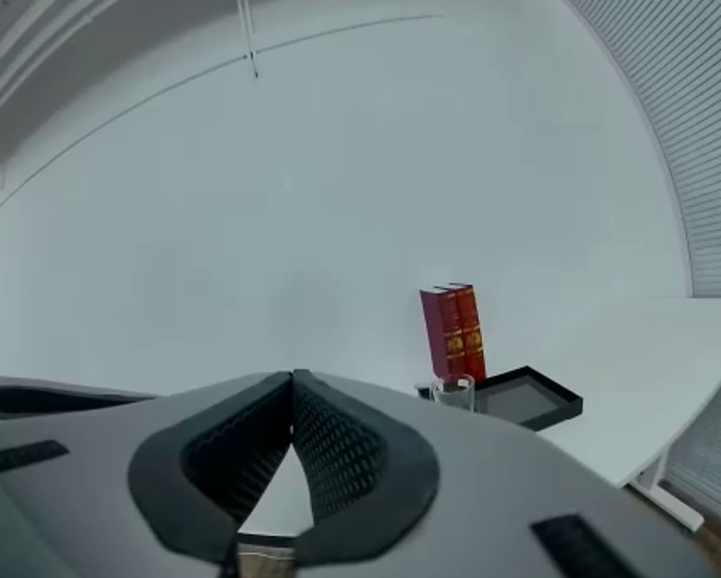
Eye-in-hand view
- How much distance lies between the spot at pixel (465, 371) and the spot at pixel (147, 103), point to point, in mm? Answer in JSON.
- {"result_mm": 1614}
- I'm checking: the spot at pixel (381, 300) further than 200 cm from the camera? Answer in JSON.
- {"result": false}
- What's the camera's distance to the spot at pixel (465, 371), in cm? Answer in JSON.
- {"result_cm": 66.7}
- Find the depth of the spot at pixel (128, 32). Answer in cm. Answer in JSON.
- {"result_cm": 63.1}
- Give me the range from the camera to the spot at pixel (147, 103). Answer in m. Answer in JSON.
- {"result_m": 0.698}
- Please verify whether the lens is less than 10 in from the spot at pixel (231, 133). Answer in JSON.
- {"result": false}
